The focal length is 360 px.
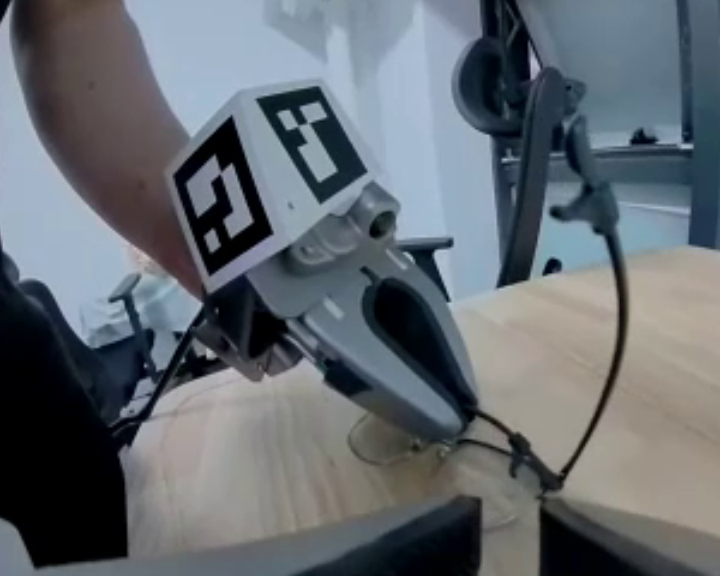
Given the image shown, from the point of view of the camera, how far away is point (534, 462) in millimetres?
160

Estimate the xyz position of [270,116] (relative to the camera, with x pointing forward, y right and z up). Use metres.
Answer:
(0.158, -0.041, 0.072)

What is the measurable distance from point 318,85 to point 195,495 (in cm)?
24.9

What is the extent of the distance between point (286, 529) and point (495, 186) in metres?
1.560

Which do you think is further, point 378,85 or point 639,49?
point 378,85

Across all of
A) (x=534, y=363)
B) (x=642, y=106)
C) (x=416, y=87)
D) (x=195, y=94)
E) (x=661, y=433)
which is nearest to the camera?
(x=661, y=433)

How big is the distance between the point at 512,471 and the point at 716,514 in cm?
10.5

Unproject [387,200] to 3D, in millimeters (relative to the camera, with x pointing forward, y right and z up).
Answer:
(196, 13, 47)

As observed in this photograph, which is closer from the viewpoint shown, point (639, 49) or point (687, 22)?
point (687, 22)

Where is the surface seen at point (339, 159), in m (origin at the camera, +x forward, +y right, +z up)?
(0.185, -0.012, 0.063)

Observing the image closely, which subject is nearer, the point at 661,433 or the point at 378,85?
the point at 661,433

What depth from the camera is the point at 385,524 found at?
0.081 m

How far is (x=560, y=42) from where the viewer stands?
1154 millimetres

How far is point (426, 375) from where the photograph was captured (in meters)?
0.189

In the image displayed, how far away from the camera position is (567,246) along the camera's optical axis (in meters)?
1.223

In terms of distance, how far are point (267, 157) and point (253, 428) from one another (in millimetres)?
208

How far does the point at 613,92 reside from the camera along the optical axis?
1.028 metres

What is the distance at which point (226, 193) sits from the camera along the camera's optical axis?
15.7 cm

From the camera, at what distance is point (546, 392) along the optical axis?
217 millimetres

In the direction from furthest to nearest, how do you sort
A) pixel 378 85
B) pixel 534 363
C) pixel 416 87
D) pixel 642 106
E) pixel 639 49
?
pixel 378 85, pixel 416 87, pixel 642 106, pixel 639 49, pixel 534 363

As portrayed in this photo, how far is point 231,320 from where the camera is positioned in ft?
0.634

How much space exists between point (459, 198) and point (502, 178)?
8.34 inches

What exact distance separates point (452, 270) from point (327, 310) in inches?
57.19
